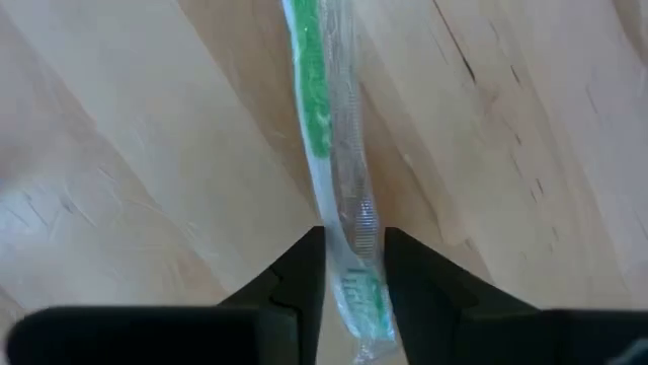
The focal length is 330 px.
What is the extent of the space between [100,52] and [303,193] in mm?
79

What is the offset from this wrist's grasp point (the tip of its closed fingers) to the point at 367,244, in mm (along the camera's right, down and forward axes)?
(4, 2, 0)

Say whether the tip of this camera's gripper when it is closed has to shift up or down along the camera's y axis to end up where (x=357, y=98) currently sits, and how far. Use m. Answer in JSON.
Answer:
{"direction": "up", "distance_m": 0.046}

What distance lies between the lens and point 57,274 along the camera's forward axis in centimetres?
12.4

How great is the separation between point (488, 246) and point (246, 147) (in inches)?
3.86

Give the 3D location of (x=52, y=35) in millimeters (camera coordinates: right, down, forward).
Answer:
(-85, -46, 102)

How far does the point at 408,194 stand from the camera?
11.9 centimetres

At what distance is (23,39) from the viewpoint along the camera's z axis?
0.335 ft

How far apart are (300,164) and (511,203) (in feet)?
0.261

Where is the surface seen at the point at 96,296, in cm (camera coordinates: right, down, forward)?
(-8.9, 4.4, 12.7)

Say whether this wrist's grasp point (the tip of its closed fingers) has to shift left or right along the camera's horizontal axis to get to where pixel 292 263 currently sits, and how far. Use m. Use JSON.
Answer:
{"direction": "left", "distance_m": 0.018}

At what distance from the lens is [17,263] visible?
0.122 metres

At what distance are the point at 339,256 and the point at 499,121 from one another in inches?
2.83

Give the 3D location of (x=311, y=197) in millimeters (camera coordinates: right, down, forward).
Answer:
(-5, 5, 119)

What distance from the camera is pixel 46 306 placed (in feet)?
0.419

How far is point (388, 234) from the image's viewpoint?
0.100 m

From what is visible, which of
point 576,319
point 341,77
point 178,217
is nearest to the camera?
point 576,319

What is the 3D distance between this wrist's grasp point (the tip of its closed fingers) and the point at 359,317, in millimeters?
29

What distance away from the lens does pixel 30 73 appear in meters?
0.105

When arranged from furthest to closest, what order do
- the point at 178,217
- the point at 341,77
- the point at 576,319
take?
1. the point at 178,217
2. the point at 341,77
3. the point at 576,319

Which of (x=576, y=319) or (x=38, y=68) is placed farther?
(x=38, y=68)

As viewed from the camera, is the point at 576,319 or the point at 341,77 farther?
the point at 341,77

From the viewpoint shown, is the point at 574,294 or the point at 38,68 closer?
the point at 38,68

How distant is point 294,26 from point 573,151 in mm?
106

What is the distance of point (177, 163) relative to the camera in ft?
0.374

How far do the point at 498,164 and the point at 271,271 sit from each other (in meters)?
0.090

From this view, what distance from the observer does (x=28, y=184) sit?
0.375 feet
